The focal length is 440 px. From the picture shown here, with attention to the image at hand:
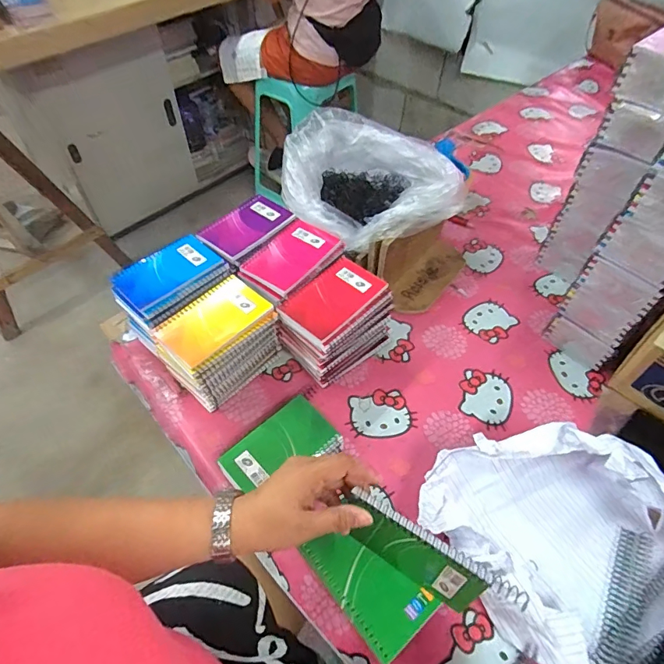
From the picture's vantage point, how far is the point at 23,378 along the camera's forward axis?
1.47m

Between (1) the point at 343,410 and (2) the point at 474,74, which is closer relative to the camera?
(1) the point at 343,410

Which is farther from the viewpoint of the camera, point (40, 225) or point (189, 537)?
point (40, 225)

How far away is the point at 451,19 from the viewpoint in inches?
66.08

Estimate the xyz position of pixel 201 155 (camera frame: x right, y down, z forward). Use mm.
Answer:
(-572, -773, 1934)

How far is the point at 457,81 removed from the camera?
1.79 m

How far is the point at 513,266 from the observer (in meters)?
0.79

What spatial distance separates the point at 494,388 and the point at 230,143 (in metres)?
1.94

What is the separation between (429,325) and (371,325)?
135 millimetres

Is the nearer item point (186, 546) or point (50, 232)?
point (186, 546)

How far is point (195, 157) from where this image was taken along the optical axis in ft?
6.24

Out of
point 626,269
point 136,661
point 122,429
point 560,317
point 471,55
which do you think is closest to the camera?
point 136,661

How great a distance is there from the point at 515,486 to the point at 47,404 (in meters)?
1.45

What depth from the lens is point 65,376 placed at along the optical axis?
4.870 feet

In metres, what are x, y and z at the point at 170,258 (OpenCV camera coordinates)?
(-0.230, -0.105, 0.627)

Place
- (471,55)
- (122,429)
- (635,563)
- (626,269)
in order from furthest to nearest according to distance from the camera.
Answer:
(471,55), (122,429), (626,269), (635,563)

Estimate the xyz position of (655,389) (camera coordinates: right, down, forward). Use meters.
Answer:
(0.422, 0.075, 0.576)

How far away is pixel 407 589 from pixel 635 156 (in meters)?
0.61

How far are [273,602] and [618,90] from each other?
772mm

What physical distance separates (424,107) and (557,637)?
1964 millimetres

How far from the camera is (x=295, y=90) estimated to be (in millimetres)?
1504

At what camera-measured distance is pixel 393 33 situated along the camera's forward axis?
1.88 m

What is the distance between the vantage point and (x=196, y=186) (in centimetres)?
193.9
